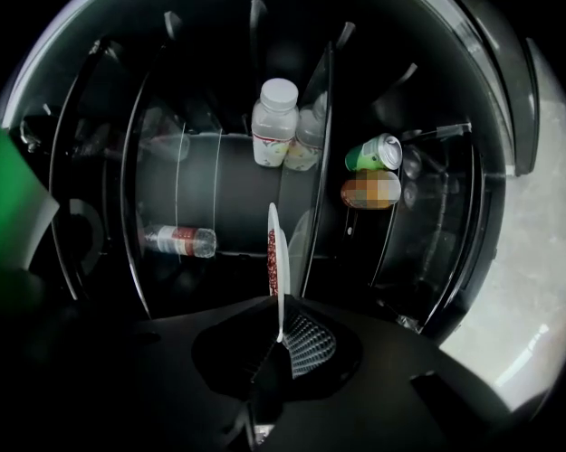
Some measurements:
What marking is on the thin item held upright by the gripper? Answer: A speckled red patch
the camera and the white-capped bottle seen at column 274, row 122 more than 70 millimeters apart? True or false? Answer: true
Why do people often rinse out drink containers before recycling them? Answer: Rinsing removes sticky leftovers that can smell, attract insects or dirty other recyclables.
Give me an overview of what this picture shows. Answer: A wide, curved view looks into a dark space divided by black panels, with a few bottles, a can and a blurred orange-brown item inside. At the bottom, a black gripper holds a thin white item edge-on. A bright, pale surface shows on the right, and something green pokes in on the left.
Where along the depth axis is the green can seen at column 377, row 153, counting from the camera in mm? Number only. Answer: 180
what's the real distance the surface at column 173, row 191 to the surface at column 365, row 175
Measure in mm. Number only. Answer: 403
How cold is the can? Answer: I can't tell how cold it is from a photo.
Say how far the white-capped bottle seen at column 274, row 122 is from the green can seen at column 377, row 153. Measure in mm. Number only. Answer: 166
